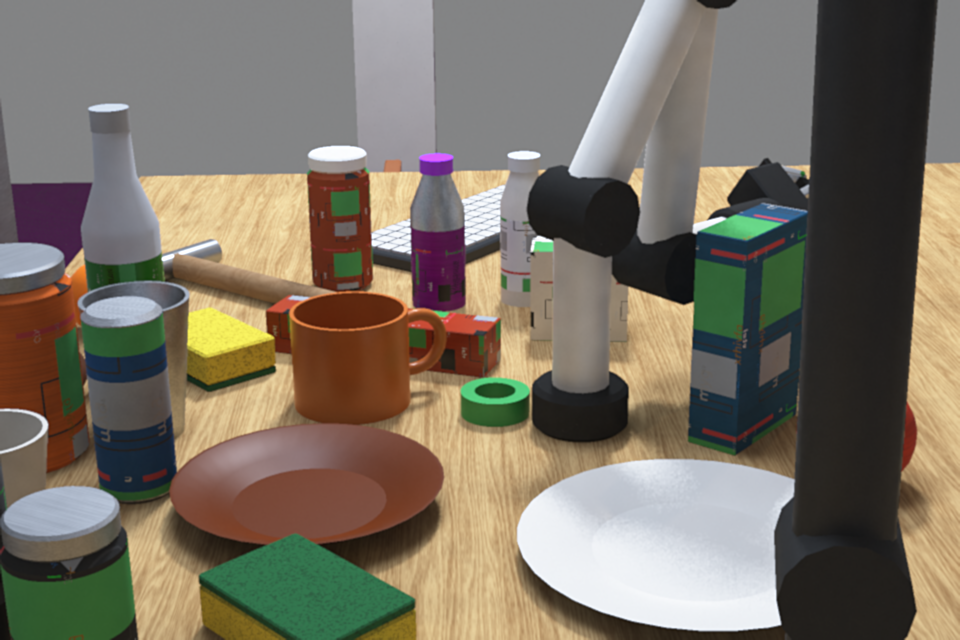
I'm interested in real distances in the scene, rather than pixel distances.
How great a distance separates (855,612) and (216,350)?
67.2 cm

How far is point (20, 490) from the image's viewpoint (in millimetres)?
876

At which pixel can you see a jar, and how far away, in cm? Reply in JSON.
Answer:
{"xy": [340, 219], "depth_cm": 134.8}

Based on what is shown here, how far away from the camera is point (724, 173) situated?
1.818 metres

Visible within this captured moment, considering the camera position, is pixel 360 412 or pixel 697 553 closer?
pixel 697 553

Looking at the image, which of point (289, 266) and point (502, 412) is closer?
point (502, 412)

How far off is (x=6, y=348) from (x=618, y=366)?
49.5cm

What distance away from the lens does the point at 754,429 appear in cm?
103.8

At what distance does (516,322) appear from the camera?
1.296 meters

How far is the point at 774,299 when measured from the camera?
1.019m

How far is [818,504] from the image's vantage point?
1.946 feet

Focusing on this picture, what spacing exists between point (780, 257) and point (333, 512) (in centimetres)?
36.5

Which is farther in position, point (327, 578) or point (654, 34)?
point (654, 34)

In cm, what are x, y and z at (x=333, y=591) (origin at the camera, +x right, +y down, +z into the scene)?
(-8.1, 15.1, 78.6)

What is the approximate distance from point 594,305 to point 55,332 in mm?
381

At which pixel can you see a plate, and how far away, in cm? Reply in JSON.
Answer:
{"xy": [662, 542], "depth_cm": 89.5}

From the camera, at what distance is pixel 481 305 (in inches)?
52.80

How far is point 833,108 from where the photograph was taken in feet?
1.770

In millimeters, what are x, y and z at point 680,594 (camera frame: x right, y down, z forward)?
(119, 162, 836)
